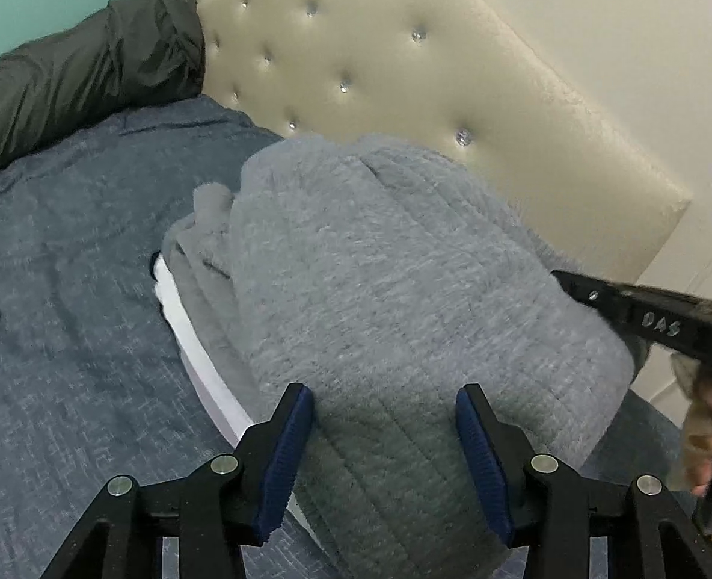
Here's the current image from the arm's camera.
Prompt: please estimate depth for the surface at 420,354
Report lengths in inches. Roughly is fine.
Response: 5 in, roughly.

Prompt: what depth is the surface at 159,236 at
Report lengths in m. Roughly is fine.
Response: Roughly 0.41 m from the viewpoint.

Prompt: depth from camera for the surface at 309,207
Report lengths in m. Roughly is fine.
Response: Approximately 0.17 m.

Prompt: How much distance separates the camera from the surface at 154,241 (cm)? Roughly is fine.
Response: Estimated at 41 cm.

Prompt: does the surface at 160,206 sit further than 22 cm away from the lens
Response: yes

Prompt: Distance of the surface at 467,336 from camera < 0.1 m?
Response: no

